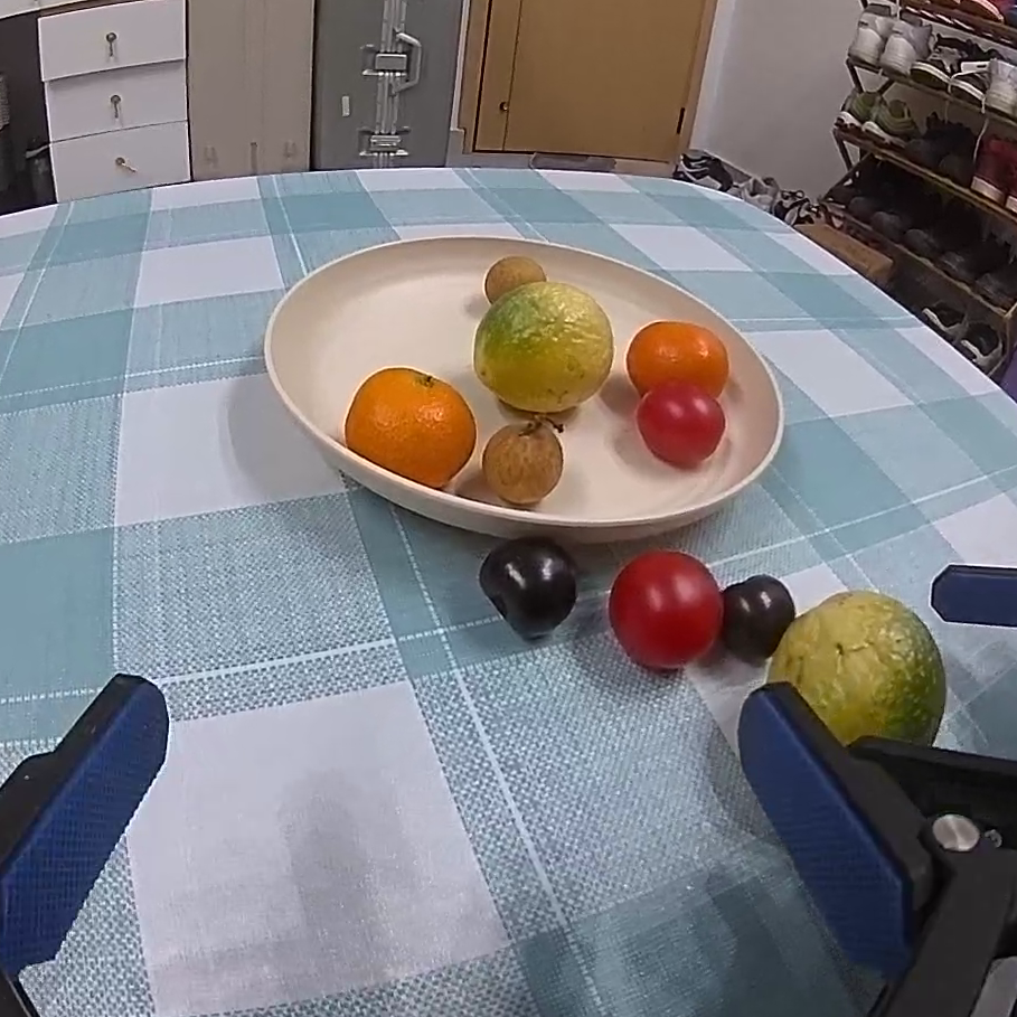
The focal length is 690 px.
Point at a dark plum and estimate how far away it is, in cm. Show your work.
Position in the image: (528, 585)
Edges: (500, 545), (566, 620)
Size in pixels = √((566 - 500)² + (620 - 545)²) = 100 px
Physical size ≈ 3.3 cm
Distance from the camera = focal length × physical size / size in pixels = 690 × 3.3 / 100 = 22.8 cm
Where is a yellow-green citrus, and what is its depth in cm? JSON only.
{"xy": [542, 331], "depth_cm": 28.2}
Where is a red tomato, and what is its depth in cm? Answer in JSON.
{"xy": [665, 608], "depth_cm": 21.0}
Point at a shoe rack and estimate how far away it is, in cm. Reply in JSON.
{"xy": [964, 119], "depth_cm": 141.4}
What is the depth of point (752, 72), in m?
2.273
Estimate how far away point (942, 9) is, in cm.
121.9
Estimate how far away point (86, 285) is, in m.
0.394
